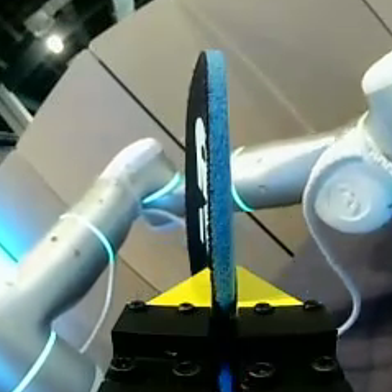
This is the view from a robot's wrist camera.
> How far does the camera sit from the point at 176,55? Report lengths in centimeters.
171.6 cm.
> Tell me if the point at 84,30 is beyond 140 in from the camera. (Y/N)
Y.
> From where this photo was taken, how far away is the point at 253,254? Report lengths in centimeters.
183.8 cm.
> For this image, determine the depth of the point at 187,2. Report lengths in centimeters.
173.7 cm.
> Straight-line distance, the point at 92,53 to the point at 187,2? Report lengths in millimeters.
633 mm.
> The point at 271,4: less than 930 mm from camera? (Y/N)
N.
